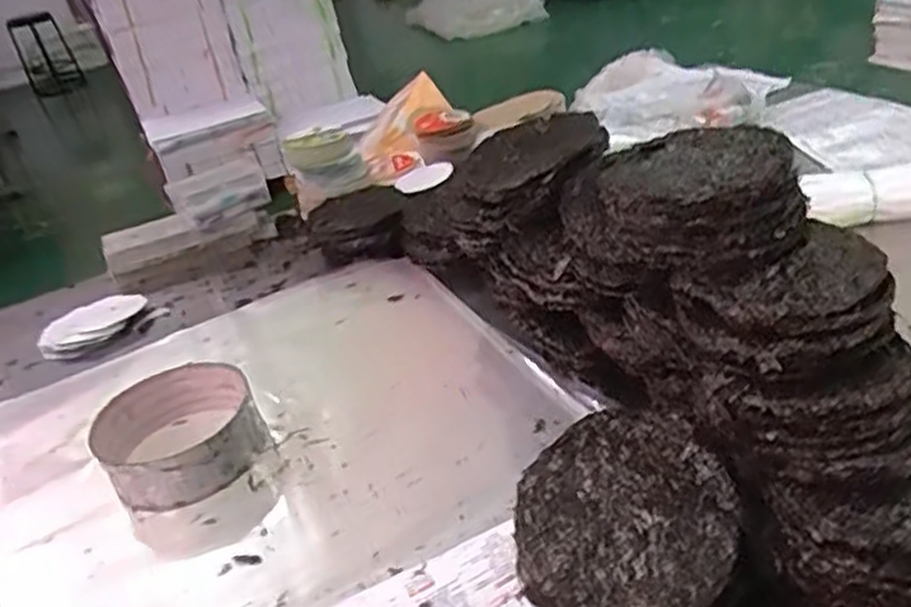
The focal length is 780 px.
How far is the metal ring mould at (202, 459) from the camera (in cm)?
106.4
